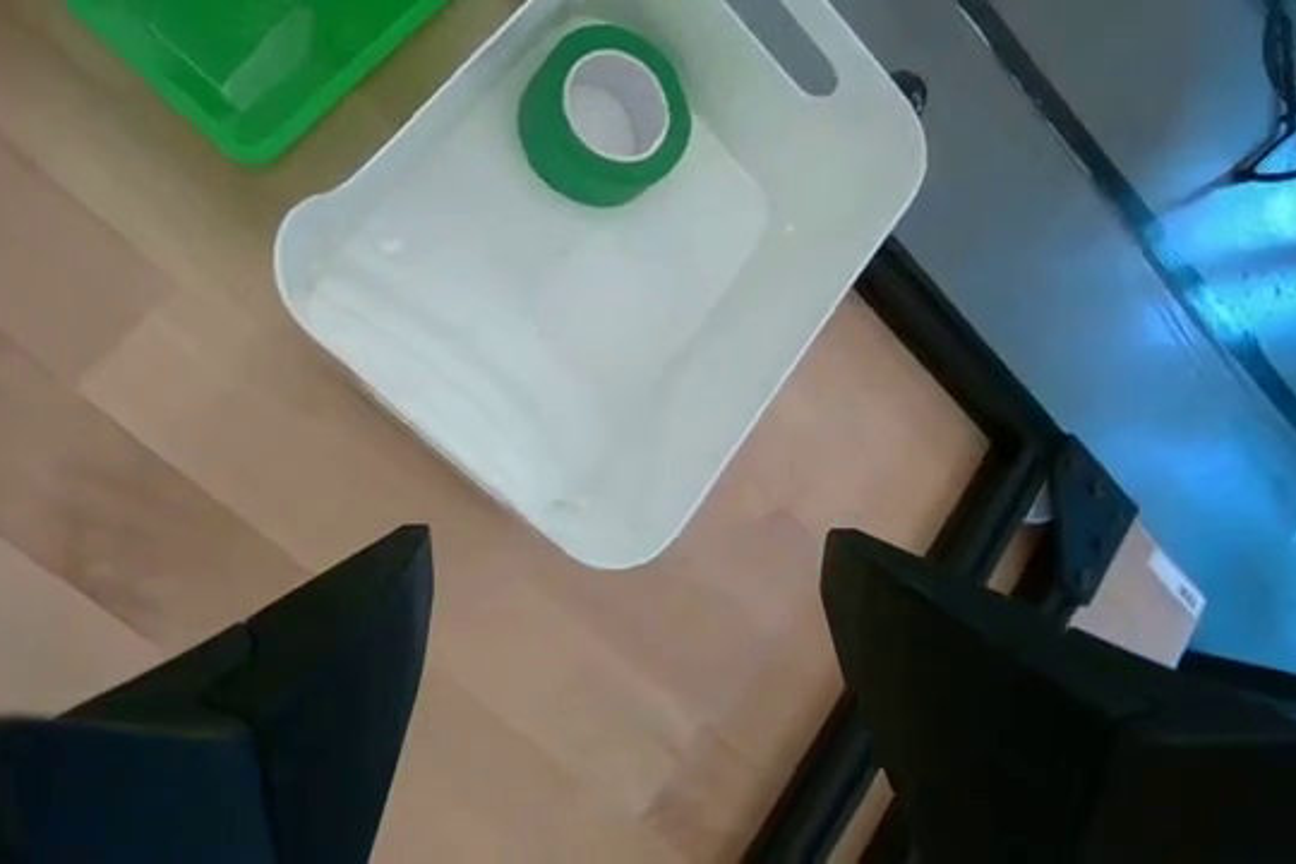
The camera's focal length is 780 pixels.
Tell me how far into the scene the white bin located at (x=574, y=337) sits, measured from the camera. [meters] I'd estimate 0.30m.
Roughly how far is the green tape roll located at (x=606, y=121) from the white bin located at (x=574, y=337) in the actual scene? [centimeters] About 8cm apart.
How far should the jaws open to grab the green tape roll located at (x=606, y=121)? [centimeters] It measures about 6cm.
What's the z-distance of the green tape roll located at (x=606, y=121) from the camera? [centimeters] It's 30cm away.
